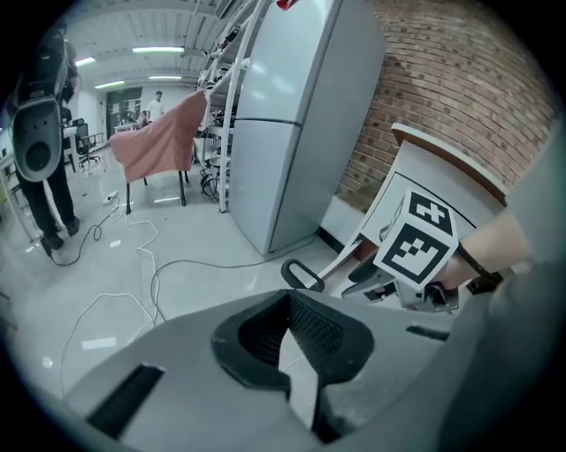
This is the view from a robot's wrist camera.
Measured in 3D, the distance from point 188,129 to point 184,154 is 19.3 centimetres.
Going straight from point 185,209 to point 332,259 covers 120.3 centimetres.
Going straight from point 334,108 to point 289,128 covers 25.6 centimetres.
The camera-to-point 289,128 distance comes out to 39.1 centimetres.
